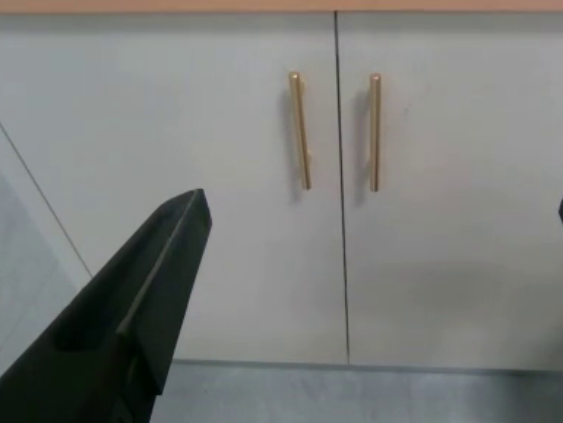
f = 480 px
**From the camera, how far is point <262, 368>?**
Around 95.5 cm.

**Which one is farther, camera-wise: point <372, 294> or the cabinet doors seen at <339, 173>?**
Point <372, 294>.

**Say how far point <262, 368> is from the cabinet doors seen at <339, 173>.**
Around 54.1 cm.

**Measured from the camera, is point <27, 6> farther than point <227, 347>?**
Nope.

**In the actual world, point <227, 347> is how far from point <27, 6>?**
Around 59.1 cm.

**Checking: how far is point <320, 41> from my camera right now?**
Around 44.7 cm.

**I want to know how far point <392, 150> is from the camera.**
Around 52.8 cm.

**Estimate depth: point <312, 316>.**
Around 77.4 cm.

